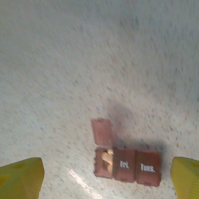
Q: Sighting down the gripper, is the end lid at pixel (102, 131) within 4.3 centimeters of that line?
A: No
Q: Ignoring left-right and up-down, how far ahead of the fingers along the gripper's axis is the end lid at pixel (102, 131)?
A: 11 centimeters
